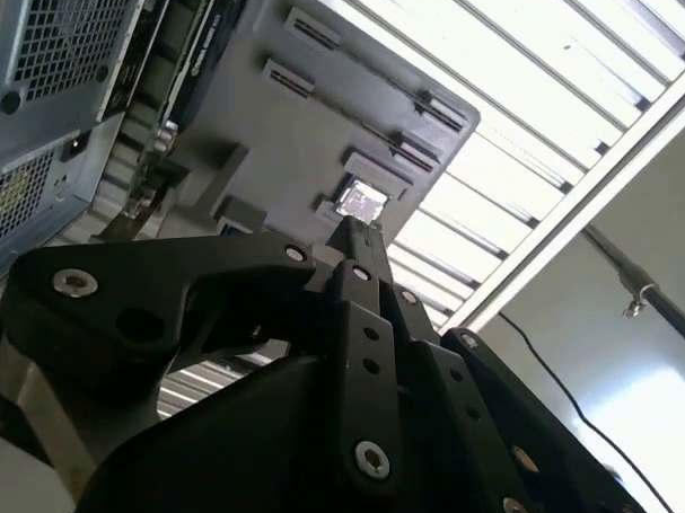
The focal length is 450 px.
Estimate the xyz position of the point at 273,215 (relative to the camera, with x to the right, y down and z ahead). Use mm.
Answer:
(-58, -35, 380)

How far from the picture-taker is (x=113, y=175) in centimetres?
37.1

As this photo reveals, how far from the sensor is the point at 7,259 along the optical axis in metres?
0.287

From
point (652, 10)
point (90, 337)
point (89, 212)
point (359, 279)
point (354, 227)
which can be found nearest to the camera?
point (90, 337)

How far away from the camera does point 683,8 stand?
30.3 centimetres

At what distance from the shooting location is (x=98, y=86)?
26.5cm

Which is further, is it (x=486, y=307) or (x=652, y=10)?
(x=486, y=307)

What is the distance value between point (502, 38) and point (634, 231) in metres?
0.452

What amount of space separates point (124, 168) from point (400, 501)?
1.227 feet

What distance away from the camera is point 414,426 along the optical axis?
83 millimetres

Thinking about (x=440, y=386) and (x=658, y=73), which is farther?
(x=658, y=73)

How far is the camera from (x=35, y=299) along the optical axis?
0.211ft

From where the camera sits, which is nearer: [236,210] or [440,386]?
[440,386]

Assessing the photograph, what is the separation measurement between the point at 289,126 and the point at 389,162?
8.3 cm

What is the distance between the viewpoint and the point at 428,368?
92 mm

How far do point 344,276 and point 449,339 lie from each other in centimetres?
3.1

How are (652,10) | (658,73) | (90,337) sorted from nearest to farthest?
(90,337)
(652,10)
(658,73)

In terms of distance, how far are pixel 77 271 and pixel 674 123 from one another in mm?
412

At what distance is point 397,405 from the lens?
75mm

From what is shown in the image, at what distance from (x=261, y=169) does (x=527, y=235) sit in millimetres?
239

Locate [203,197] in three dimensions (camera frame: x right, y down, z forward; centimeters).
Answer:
(-8.1, -3.4, 26.0)

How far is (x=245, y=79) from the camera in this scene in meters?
0.322

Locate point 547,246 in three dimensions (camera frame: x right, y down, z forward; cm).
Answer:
(18.5, -0.9, 40.0)
